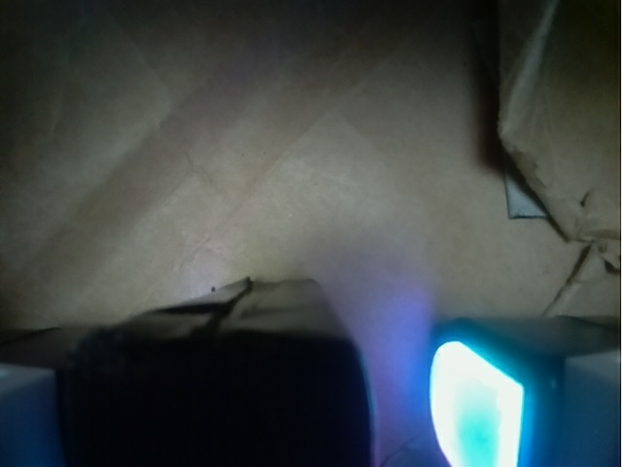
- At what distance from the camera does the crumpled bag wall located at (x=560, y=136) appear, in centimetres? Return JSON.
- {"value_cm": 6.5}
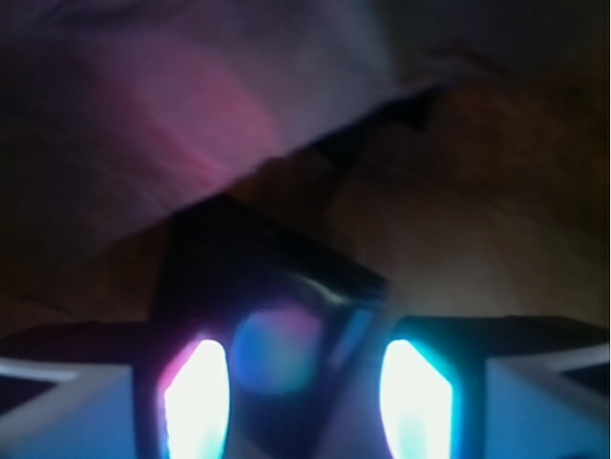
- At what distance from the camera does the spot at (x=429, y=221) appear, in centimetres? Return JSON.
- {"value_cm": 9.8}
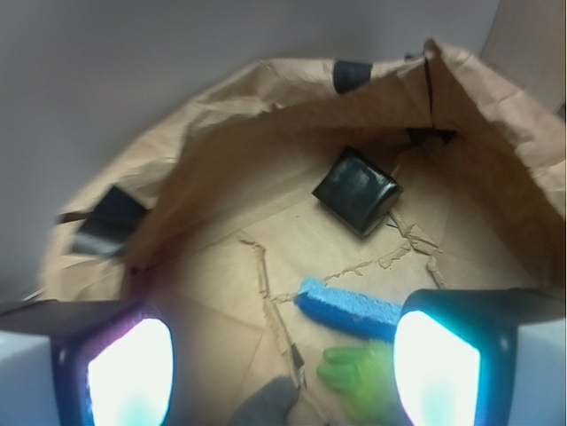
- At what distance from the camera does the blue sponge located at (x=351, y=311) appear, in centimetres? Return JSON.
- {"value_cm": 16.4}
